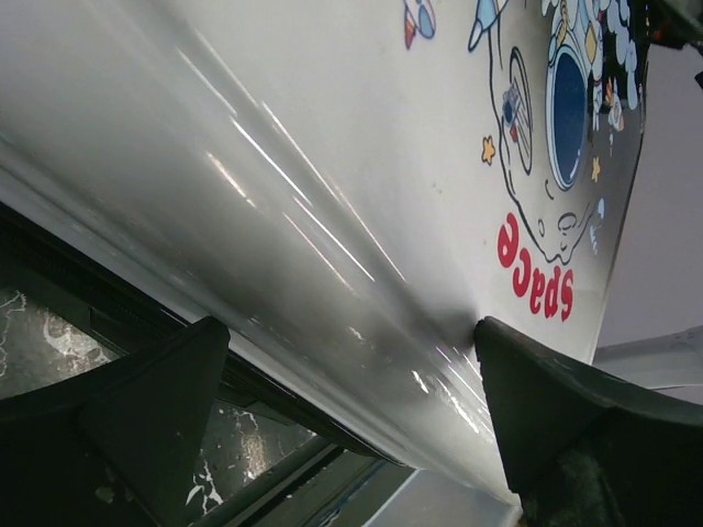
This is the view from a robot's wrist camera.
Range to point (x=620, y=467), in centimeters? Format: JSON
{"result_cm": 6.6}
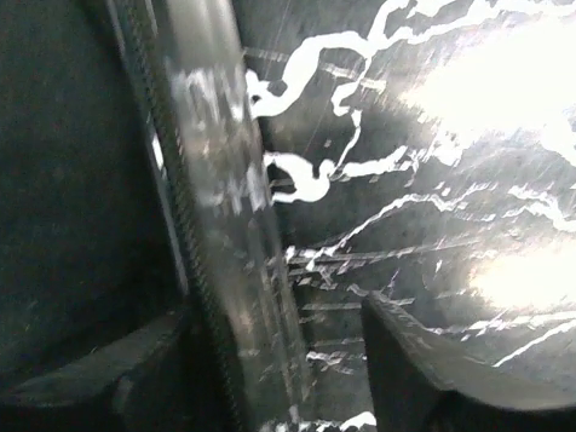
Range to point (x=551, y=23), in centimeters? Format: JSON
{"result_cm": 17.8}
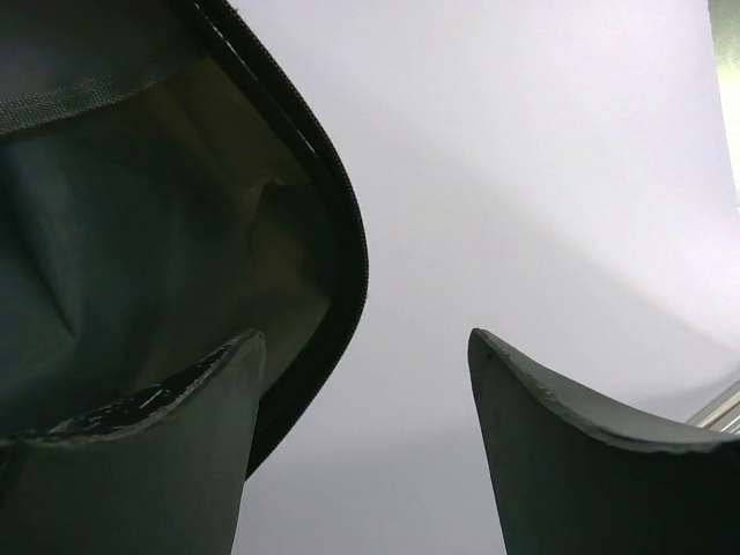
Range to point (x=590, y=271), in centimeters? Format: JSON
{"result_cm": 39.6}
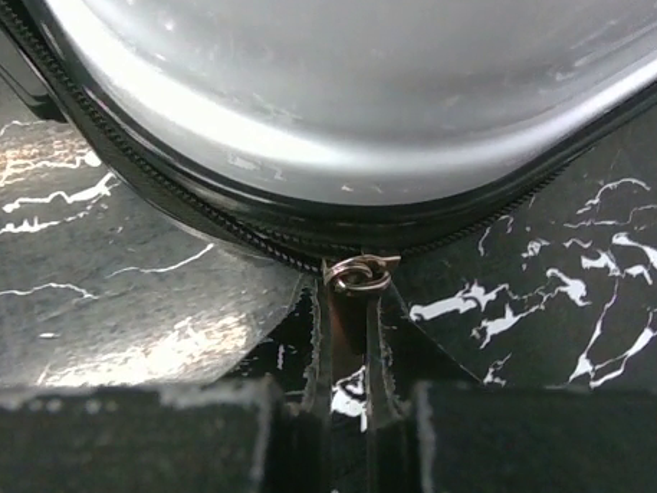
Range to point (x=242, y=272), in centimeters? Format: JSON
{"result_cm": 24.2}
